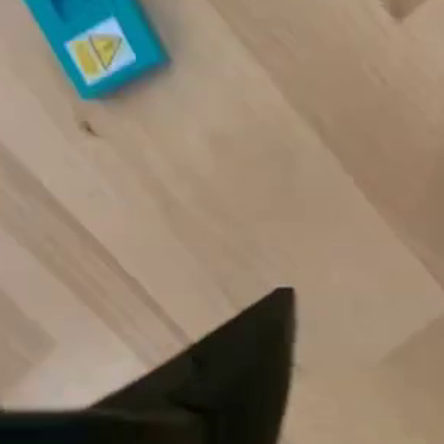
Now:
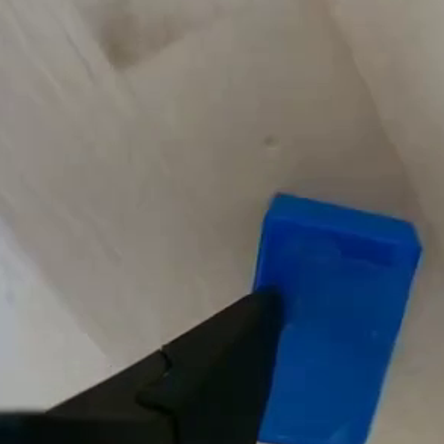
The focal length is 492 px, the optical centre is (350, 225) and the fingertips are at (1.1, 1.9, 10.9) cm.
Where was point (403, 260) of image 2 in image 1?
out of view
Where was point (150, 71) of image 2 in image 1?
[418, 16]
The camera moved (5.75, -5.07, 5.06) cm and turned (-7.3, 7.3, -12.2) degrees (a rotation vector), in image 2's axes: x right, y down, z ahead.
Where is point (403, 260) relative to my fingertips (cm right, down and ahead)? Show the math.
In image 1: out of view, so can't triangulate
Estimated depth ~ 9.8 cm
Right of the camera = (x - centre x) * depth / focal length = (403 - 350) * 9.8 / 492 = 1.1 cm
Down from the camera = (y - centre y) * depth / focal length = (260 - 225) * 9.8 / 492 = 0.7 cm
From the fingertips = (right, down, depth) - fingertips = (1.1, 0.7, 9.8) - (1.1, 1.9, 10.9) = (0.0, -1.2, -1.1) cm
If I closed now, would that point be between the fingertips? maybe
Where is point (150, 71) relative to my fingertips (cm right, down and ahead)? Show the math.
In image 1: (418, 16)
Lens distortion: small
With the camera's turn undone = (418, 16) rotated by (7.3, -7.3, 12.2) degrees = (409, -44)
Shift in x = 409 - 150 = 259 px
Pixels from centre = 409 - 350 = 59 px
Depth = (focal length * move right - pixels from centre * move ahead) / shift = (492 * 5.75 - 59 * 5.06) / 259 = (2829 - 298.54) / 259 = 2530.46 / 259 = 9.8 cm
Right of the camera = (x - centre x) * depth / focal length = (150 - 350) * 9.8 / 492 = -4.0 cm
Down from the camera = (y - centre y) * depth / focal length = (71 - 225) * 9.8 / 492 = -3.1 cm
From the fingertips = (right, down, depth) - fingertips = (-4.0, -3.1, 9.8) - (1.1, 1.9, 10.9) = (-5.1, -5.0, -1.1) cm
If I closed now, would that point be between the fingertips? no
